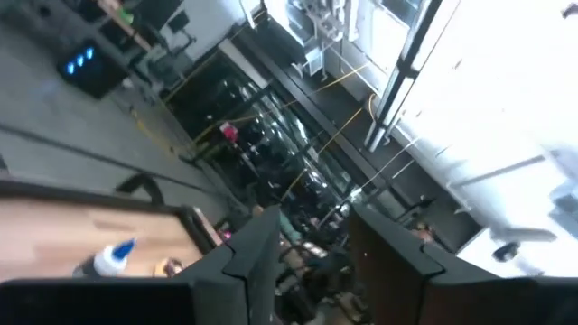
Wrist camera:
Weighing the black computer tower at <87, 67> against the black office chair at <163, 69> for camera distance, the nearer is the black computer tower.
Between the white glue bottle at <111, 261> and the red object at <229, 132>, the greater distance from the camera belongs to the red object.
